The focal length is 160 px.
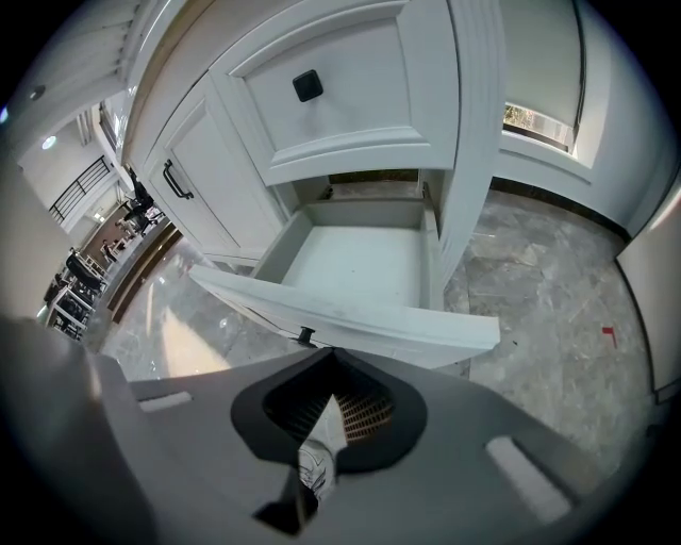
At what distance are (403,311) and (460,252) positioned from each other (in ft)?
0.78

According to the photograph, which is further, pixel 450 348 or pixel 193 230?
pixel 193 230

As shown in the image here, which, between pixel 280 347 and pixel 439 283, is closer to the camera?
pixel 439 283

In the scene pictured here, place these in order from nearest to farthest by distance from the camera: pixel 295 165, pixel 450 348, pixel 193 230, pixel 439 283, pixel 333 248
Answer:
pixel 450 348 < pixel 439 283 < pixel 295 165 < pixel 333 248 < pixel 193 230

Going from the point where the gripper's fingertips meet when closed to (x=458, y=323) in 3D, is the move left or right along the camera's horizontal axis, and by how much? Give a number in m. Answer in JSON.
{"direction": "right", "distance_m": 0.075}

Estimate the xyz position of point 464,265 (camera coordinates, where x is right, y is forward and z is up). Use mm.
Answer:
(511, 555, 19)

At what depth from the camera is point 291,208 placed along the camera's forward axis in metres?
0.33

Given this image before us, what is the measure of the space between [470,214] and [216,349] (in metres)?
0.94

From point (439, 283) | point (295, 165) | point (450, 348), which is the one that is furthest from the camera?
point (295, 165)

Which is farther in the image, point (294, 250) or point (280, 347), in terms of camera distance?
point (280, 347)

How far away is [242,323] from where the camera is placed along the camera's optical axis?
0.63 m

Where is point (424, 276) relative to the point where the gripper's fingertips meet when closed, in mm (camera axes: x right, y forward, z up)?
(124, 98, 45)

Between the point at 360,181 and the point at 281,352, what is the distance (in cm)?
112.3

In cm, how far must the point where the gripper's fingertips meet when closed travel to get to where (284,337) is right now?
51.9

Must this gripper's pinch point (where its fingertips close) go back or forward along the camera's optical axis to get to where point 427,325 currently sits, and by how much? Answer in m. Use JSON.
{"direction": "back", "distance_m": 0.025}

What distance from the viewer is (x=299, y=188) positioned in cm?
34.4

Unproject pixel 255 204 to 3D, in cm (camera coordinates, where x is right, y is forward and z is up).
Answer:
(-17.7, 30.9, 14.0)

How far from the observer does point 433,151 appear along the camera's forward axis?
0.14m

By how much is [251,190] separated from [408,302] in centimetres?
34.8

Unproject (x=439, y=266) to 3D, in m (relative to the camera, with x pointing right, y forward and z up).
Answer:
(0.119, 0.170, 0.004)

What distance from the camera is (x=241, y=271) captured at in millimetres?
841

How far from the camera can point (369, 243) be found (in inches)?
12.09

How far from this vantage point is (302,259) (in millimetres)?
322

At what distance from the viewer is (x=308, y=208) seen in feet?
1.11

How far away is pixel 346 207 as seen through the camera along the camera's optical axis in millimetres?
314

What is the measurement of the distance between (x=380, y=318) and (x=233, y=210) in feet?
1.39

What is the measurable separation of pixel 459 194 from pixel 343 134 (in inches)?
6.66
